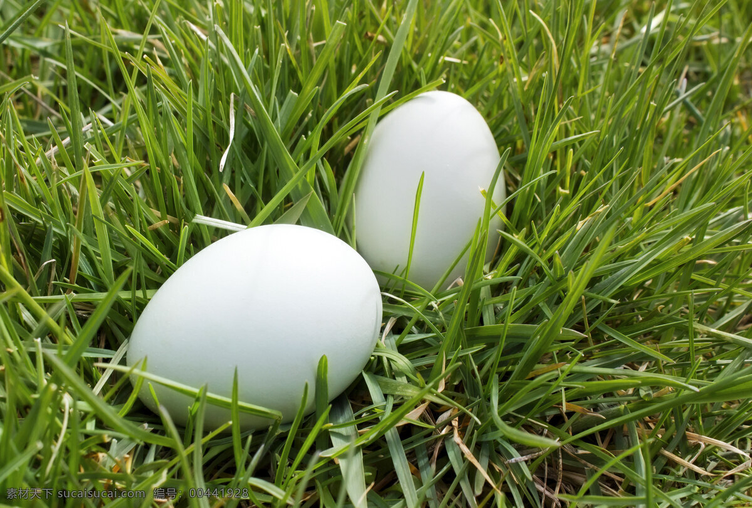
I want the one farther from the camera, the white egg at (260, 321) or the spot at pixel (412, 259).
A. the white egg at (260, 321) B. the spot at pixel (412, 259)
B

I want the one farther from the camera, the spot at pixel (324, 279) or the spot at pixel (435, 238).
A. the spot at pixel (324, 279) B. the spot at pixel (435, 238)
B

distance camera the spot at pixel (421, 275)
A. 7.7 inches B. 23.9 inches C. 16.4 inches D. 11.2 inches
A

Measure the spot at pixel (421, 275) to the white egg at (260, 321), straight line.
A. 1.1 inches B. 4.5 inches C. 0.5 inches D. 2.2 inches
D

